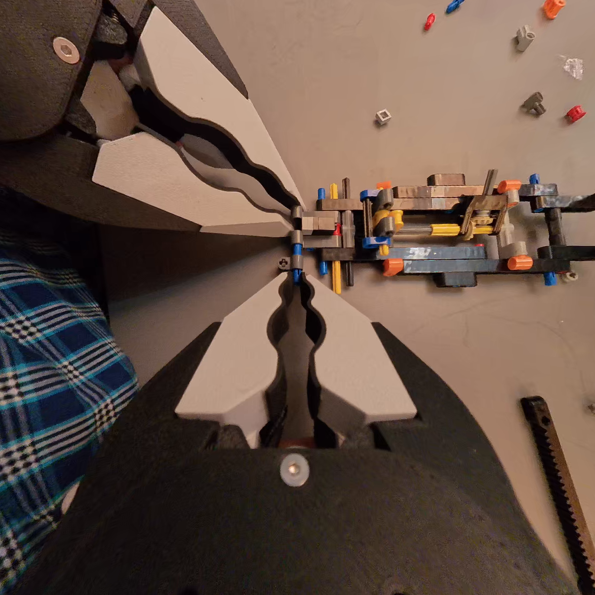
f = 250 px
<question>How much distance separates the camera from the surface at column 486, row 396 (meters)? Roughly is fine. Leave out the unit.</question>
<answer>0.15</answer>
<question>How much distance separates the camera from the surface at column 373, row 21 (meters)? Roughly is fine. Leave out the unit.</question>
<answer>0.20</answer>
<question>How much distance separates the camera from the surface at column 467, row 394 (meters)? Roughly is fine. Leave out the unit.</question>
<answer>0.15</answer>
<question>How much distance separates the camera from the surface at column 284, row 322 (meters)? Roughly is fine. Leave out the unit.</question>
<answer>0.10</answer>
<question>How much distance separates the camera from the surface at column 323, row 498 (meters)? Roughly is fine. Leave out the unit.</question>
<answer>0.05</answer>
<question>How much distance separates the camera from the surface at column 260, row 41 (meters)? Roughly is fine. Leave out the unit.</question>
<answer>0.19</answer>
